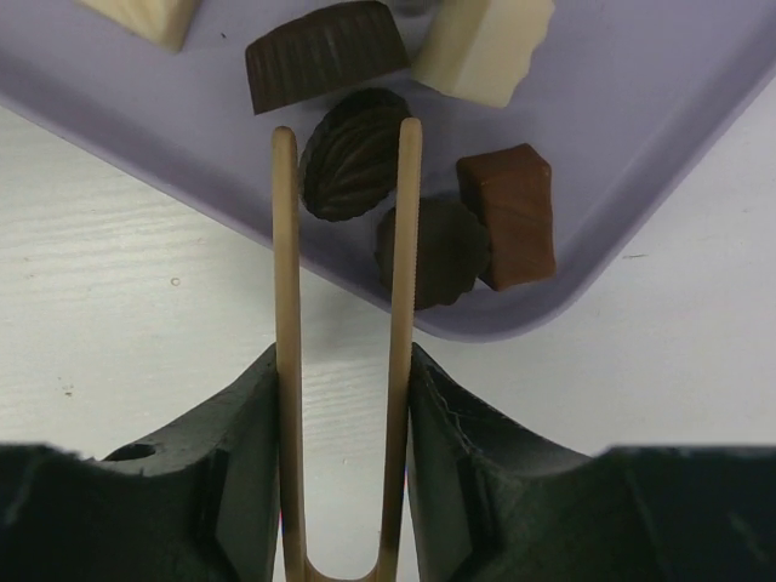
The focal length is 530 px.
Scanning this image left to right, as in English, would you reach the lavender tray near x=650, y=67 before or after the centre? after
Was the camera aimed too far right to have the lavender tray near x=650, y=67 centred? no
